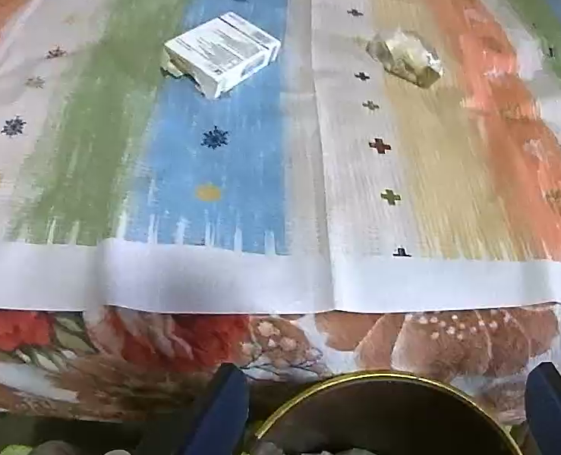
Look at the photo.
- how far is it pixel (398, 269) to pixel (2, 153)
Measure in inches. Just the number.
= 13.2
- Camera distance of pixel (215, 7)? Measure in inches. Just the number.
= 19.6
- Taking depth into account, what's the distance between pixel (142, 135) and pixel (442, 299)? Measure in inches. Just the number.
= 10.6
